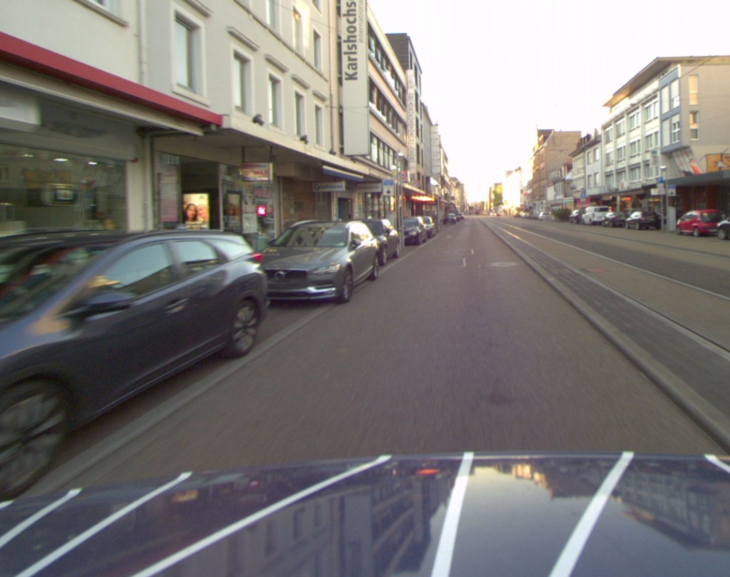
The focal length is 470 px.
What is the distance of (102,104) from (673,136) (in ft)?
128

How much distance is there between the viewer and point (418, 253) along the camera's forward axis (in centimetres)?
1987

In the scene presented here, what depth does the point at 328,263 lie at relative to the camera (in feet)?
28.6

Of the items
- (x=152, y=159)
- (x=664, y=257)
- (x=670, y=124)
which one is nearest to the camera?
(x=152, y=159)

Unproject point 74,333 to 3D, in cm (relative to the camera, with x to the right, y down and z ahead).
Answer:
(-181, 25, 363)

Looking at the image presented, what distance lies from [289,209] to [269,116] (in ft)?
10.9

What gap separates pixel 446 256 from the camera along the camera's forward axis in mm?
17634

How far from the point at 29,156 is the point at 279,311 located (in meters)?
4.41

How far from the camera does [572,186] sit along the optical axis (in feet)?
221

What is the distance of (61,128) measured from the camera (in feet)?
28.0

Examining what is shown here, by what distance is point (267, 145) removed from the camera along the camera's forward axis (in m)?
11.8

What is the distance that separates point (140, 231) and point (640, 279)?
10.6 metres

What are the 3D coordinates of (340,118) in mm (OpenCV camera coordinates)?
(-1141, -8673, 23925)

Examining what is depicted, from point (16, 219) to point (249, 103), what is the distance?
21.5 ft

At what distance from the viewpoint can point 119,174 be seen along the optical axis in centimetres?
1022

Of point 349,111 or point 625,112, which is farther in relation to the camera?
point 625,112

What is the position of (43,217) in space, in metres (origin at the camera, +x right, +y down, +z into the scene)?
(-6.26, -1.55, 11.08)

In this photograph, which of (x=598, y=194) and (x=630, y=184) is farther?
(x=598, y=194)

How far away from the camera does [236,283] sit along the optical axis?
5.82m

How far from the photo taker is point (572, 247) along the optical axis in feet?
59.4

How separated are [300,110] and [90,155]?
37.4ft

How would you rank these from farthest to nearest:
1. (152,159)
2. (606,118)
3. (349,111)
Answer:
(606,118)
(349,111)
(152,159)

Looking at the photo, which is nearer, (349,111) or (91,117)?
(91,117)
